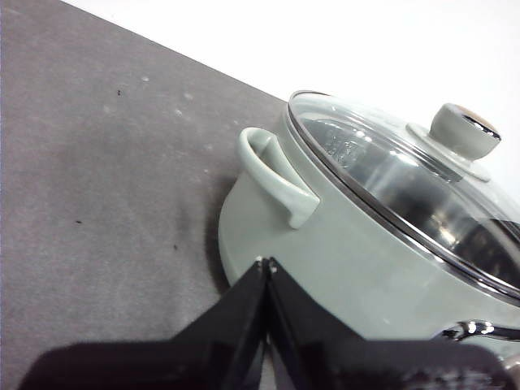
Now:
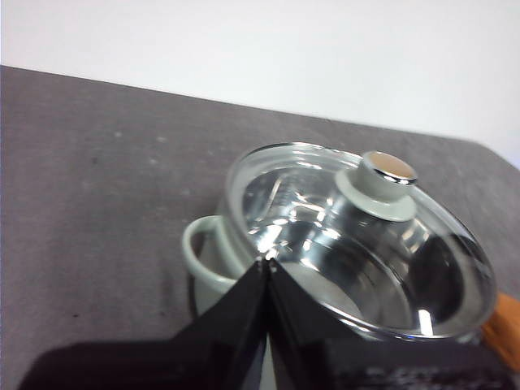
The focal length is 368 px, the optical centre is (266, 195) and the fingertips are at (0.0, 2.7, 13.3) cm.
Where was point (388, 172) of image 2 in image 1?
[476, 119]
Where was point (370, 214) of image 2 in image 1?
[443, 165]
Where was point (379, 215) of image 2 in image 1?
[457, 166]
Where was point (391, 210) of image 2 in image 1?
[468, 164]
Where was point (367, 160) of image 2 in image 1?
[452, 106]
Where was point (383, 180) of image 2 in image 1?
[469, 126]
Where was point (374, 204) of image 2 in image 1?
[451, 155]
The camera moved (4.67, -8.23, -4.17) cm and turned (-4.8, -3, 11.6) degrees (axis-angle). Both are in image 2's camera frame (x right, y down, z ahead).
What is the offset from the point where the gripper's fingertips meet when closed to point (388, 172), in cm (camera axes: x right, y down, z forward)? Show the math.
Match in image 1: (476, 119)
Lens distortion: small
Without the rotation = (476, 119) rotated by (4.8, 3, -11.6) degrees = (484, 38)
Parallax in y = 38 − 172 = -134 px
Pixels from centre = 38 − 195 = -157 px
Depth = (focal length × move down − pixels from centre × move ahead) / parallax = (368 × (-8.23) − (-157) × (-4.17)) / (-134) = (-3028.64 − 654.69) / (-134) = -3683.33 / (-134) = 27.5 cm
Right of the camera = (x − centre x) × depth / focal length = (388 − 266) × 27.5 / 368 = 9.1 cm
Down from the camera = (y − centre y) × depth / focal length = (172 − 195) × 27.5 / 368 = -1.7 cm
From the fingertips = (right, down, depth) − fingertips = (9.1, -1.7, 27.5) − (0.0, 2.7, 13.3) = (9.1, -4.4, 14.2) cm
Would the fingertips close on that exact spot? no
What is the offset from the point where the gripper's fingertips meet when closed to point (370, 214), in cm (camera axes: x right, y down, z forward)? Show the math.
Match in image 1: (443, 165)
Lens distortion: small
Without the rotation = (443, 165) rotated by (4.8, 3, -11.6) degrees = (457, 94)
Parallax in y = 94 − 214 = -120 px
Pixels from centre = 94 − 195 = -101 px
Depth = (focal length × move down − pixels from centre × move ahead) / parallax = (368 × (-8.23) − (-101) × (-4.17)) / (-120) = (-3028.64 − 421.17) / (-120) = -3449.81 / (-120) = 28.7 cm
Right of the camera = (x − centre x) × depth / focal length = (370 − 266) × 28.7 / 368 = 8.1 cm
Down from the camera = (y − centre y) × depth / focal length = (214 − 195) × 28.7 / 368 = 1.5 cm
From the fingertips = (right, down, depth) − fingertips = (8.1, 1.5, 28.7) − (0.0, 2.7, 13.3) = (8.1, -1.2, 15.4) cm
Would the fingertips close on that exact spot? no
